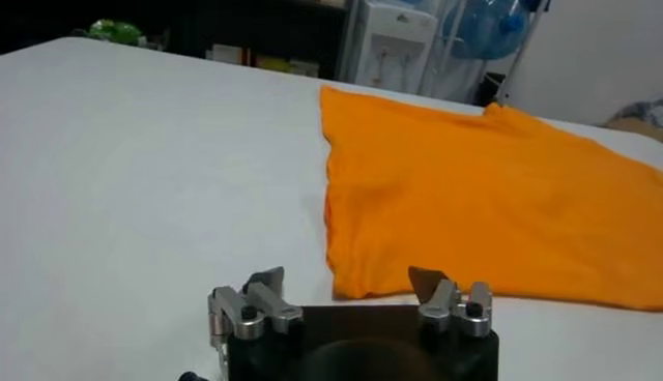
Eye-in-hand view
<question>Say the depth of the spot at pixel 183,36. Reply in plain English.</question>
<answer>In camera coordinates, the spot at pixel 183,36 has a depth of 1.665 m.</answer>
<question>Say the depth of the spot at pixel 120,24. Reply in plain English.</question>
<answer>In camera coordinates, the spot at pixel 120,24 has a depth of 1.458 m.</answer>
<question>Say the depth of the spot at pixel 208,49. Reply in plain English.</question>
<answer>In camera coordinates, the spot at pixel 208,49 has a depth of 1.688 m.</answer>
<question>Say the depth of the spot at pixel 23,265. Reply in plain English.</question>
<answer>In camera coordinates, the spot at pixel 23,265 has a depth of 0.212 m.</answer>
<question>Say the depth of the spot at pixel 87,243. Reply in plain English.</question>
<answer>In camera coordinates, the spot at pixel 87,243 has a depth of 0.234 m.</answer>
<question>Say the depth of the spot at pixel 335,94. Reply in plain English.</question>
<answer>In camera coordinates, the spot at pixel 335,94 has a depth of 0.569 m.</answer>
